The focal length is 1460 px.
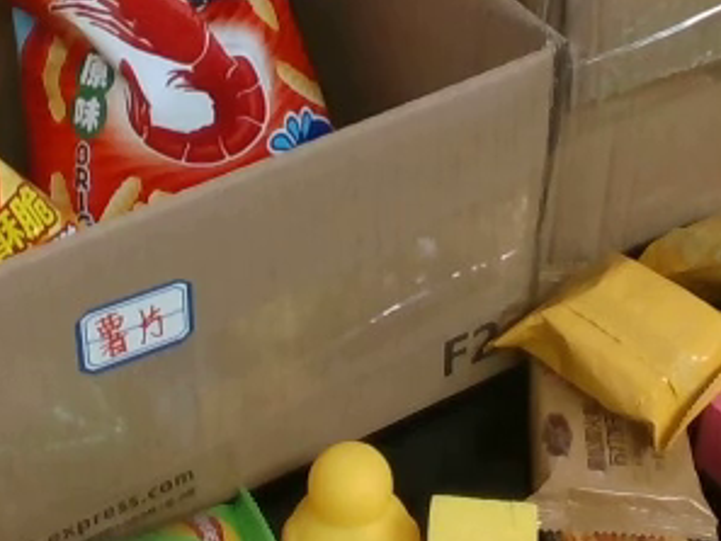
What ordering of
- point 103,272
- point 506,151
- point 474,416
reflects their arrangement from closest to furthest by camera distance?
point 103,272
point 506,151
point 474,416

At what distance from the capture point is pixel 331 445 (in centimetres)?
55.2

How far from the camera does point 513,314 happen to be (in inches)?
22.72

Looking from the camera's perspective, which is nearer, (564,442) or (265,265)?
(265,265)

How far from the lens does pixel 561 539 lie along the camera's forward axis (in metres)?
0.522

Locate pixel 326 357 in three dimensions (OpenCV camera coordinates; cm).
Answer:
(-1.2, 3.1, 51.7)

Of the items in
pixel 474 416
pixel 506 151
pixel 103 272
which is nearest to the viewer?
pixel 103 272

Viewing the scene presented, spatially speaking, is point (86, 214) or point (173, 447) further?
point (86, 214)

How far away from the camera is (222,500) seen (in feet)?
1.733

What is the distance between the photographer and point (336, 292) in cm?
50.1

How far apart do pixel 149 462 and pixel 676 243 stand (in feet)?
0.821

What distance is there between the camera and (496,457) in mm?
573

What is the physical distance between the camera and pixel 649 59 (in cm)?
55.4

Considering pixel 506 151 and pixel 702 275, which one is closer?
pixel 506 151

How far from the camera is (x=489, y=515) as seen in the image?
19.83 inches

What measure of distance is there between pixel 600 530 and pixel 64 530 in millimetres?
184

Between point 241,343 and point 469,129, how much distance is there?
0.345 ft

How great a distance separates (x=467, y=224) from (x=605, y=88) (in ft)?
0.259

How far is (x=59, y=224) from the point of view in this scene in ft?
1.650

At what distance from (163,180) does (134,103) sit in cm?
3.3

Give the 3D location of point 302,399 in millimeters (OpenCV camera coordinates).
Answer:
(-21, 46, 523)

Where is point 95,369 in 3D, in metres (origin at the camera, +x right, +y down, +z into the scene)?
(-0.082, 0.031, 0.449)

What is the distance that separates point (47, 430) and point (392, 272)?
0.438 ft
